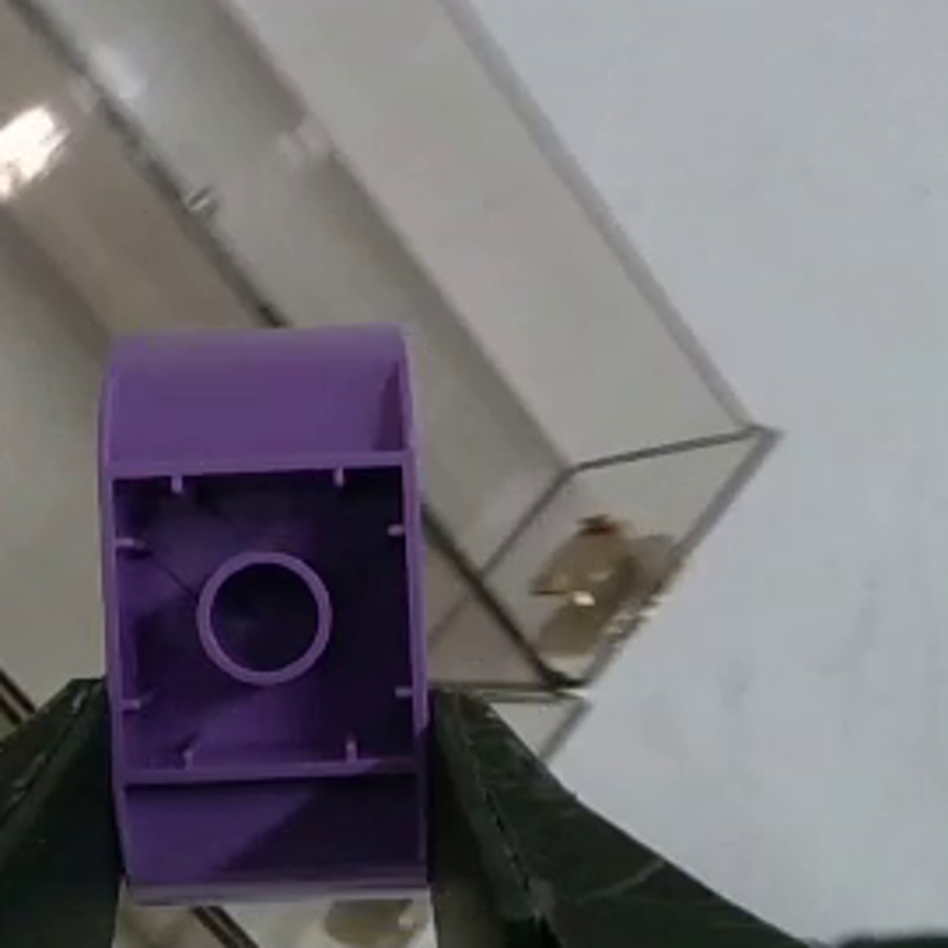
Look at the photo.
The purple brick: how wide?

About 1.2 inches.

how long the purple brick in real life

I'd say 2.3 inches.

